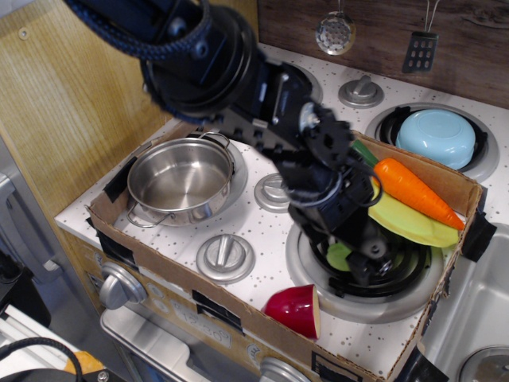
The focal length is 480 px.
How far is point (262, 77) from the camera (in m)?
0.22
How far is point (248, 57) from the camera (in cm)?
18.6
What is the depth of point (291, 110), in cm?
23.5
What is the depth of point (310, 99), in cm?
25.0
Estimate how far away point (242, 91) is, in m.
0.19
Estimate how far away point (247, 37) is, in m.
0.19
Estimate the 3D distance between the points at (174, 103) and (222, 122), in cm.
3.2
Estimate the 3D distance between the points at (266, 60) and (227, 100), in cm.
4.7
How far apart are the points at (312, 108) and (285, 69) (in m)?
0.03
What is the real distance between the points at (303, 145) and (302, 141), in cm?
0.3
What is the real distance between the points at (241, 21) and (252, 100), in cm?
3.7
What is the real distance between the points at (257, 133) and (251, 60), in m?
0.05
